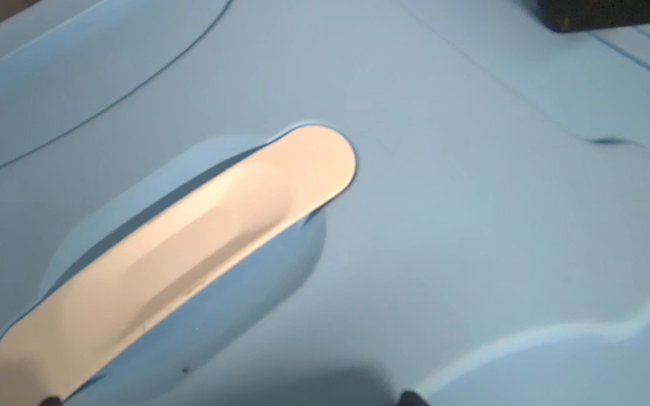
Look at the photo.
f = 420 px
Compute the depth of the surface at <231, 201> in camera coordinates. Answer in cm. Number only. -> 12.0
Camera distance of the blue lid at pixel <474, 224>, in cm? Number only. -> 12.6
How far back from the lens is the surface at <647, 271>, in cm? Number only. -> 12.5
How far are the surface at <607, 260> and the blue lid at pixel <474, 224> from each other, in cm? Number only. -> 3.1
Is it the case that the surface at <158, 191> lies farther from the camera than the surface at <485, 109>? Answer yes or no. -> no
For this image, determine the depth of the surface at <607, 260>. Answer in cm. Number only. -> 12.5
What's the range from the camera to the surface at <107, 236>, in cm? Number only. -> 11.3
